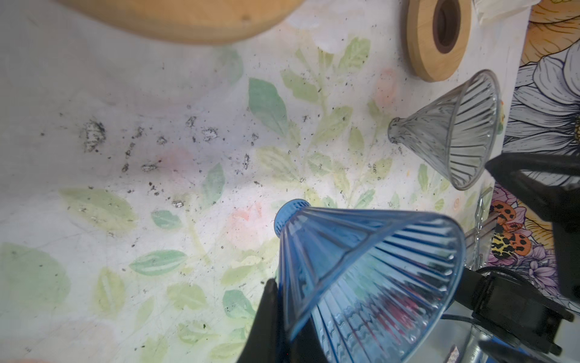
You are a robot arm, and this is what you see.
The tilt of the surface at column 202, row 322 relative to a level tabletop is 0°.
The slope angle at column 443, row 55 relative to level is 2°.
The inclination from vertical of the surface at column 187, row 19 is 88°.
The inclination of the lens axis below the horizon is 56°.
